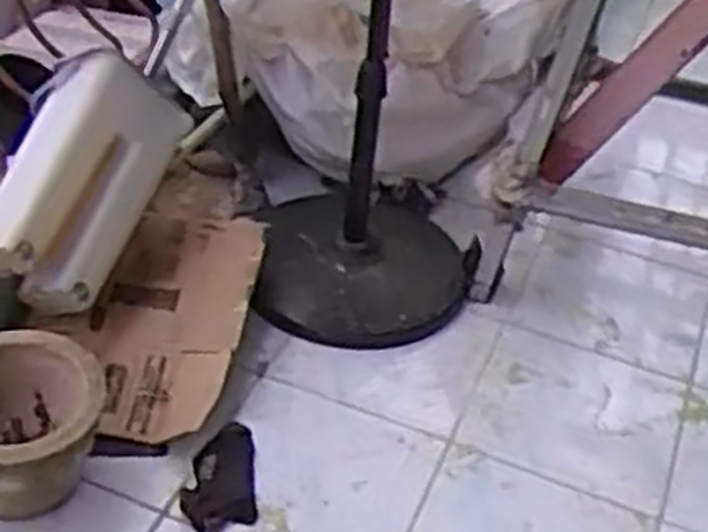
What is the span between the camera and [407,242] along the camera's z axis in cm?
191.9

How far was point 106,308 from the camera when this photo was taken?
1.695 m

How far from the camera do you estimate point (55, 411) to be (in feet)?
4.832

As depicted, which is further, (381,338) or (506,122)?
(506,122)

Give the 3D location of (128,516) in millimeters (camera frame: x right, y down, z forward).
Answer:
(-301, 335, 1438)

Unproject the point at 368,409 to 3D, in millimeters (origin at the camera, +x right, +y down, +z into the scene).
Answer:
(22, 215, 1631)

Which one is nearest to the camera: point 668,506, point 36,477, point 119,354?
point 36,477

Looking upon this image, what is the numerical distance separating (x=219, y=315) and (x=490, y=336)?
1.476ft

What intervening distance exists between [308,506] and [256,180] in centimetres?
74.6

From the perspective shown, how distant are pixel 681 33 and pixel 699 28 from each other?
0.025 metres

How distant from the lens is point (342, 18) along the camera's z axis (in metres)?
1.825

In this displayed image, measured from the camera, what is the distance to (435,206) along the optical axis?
202.0cm

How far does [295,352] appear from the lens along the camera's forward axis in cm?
171.8

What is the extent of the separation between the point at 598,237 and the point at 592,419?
43.8 cm

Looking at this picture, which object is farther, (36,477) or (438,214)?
(438,214)

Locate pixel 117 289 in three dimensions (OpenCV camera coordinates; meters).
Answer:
(-0.375, 0.037, 1.706)

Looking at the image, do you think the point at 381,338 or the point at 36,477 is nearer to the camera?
the point at 36,477

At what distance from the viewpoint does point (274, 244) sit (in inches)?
70.64

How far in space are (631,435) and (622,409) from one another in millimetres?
53

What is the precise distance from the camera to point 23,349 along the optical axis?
1.459m

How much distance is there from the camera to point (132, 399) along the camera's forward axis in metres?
1.592

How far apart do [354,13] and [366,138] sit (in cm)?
21.1

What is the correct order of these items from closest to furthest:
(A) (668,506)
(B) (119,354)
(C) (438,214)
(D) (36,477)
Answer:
(D) (36,477), (A) (668,506), (B) (119,354), (C) (438,214)
